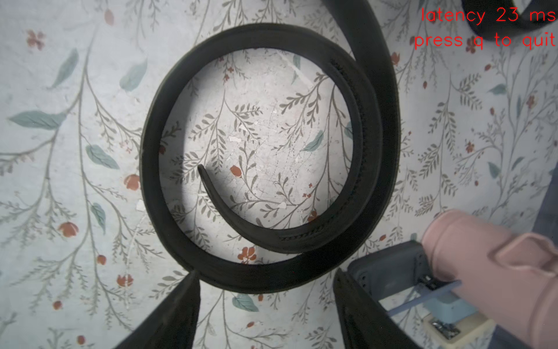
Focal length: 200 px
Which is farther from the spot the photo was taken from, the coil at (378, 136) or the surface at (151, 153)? The coil at (378, 136)
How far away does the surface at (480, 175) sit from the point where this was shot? ~26.0 cm
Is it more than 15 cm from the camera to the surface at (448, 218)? Yes
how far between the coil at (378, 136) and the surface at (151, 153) ~18.6 cm
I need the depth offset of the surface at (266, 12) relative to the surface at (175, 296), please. ~8.2 cm
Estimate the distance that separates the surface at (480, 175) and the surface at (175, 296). ~36.9 cm
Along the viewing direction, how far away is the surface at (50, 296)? ~15.5 cm
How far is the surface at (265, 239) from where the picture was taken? ~17.7 cm
